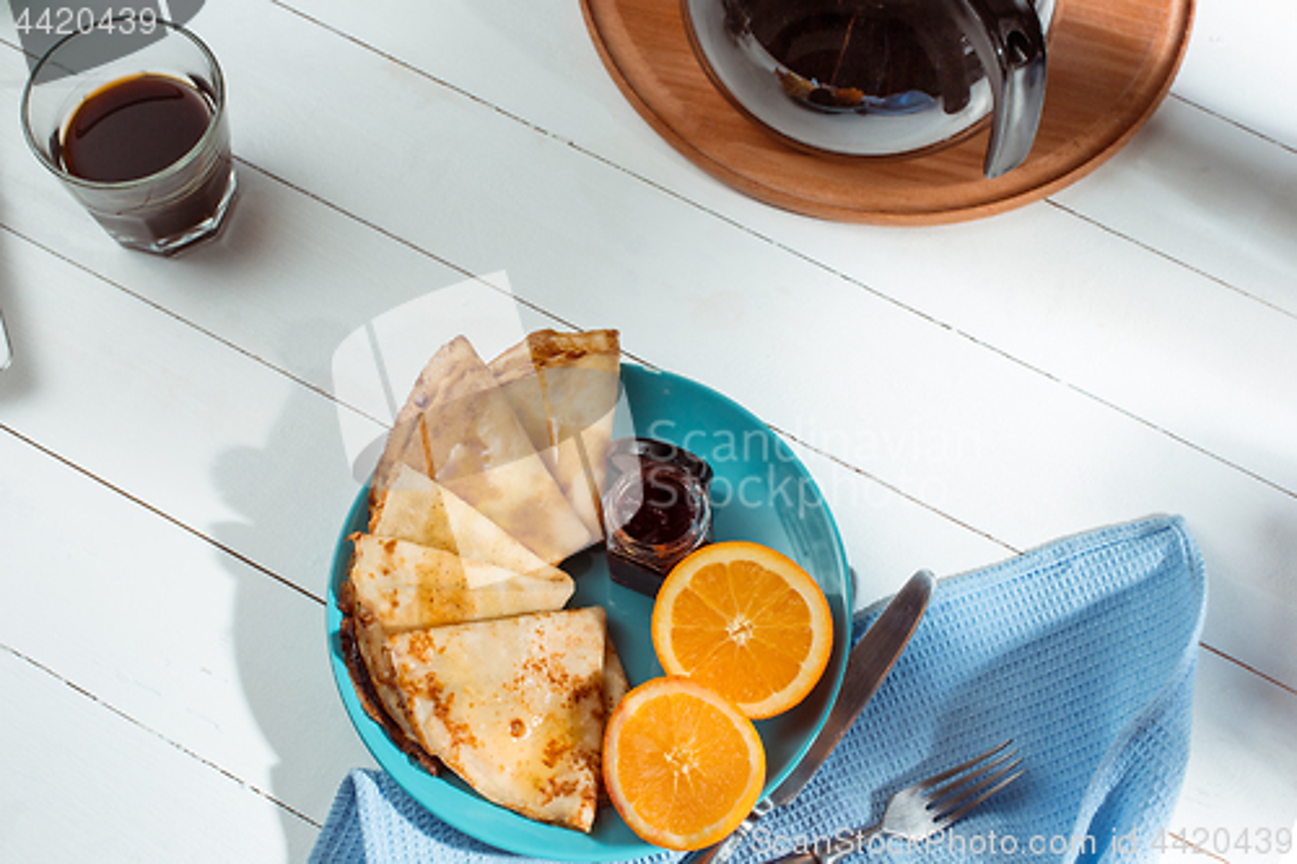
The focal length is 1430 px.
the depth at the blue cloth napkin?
58.9 cm
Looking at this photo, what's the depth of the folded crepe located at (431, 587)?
56.6 cm
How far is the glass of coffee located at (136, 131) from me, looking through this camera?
62.5 cm
